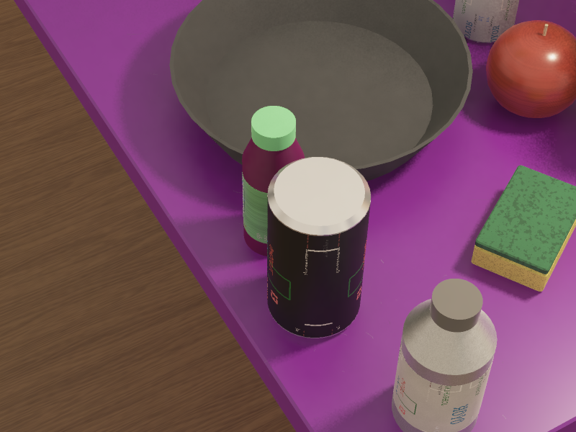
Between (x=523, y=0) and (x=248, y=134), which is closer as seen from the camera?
(x=248, y=134)

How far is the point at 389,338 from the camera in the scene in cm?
84.0

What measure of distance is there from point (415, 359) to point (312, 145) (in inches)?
10.70

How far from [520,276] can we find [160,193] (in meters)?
0.28

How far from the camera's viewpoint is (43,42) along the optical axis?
3.487ft

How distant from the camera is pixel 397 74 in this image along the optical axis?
1.00m

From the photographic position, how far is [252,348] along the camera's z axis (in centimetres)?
84.1

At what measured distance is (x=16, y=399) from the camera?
163.6 cm

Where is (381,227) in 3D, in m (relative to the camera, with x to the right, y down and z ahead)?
(0.070, 0.009, 0.904)

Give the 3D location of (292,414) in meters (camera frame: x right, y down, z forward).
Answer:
(0.003, 0.134, 0.815)

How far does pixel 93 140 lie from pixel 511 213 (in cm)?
117.7

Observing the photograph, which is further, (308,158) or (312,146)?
(312,146)

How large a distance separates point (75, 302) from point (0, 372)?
0.15 meters

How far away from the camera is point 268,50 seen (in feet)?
3.35

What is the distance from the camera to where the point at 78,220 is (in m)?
1.84

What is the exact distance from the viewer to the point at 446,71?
38.65 inches
